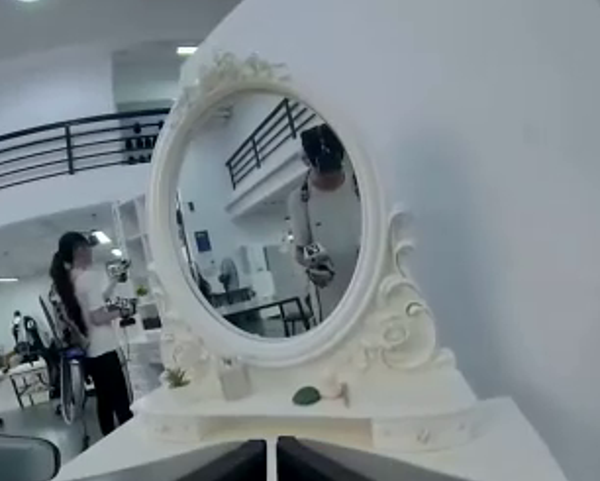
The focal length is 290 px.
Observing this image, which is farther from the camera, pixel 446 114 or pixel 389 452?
pixel 446 114

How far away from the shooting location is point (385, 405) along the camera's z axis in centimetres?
44.9

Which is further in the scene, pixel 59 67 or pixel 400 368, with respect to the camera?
pixel 59 67

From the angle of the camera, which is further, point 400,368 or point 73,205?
point 73,205

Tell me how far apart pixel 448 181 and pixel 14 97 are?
18.684 feet

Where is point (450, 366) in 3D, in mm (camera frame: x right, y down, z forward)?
(303, 237, 523)

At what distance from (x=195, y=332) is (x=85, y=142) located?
4749 millimetres

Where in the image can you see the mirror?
[261,224]

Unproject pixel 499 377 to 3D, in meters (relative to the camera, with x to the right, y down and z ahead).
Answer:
(0.497, 0.313, 0.609)

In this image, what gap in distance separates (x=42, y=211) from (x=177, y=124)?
4276 mm

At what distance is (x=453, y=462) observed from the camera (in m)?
0.37

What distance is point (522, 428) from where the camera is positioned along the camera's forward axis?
1.327 ft

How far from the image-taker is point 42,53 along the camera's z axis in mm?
3387

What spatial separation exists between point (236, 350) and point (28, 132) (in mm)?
5070

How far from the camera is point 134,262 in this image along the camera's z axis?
8.156ft

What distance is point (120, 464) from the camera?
0.46 m

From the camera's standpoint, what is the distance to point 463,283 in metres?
0.70

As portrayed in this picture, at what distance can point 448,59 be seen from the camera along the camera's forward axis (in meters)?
0.68
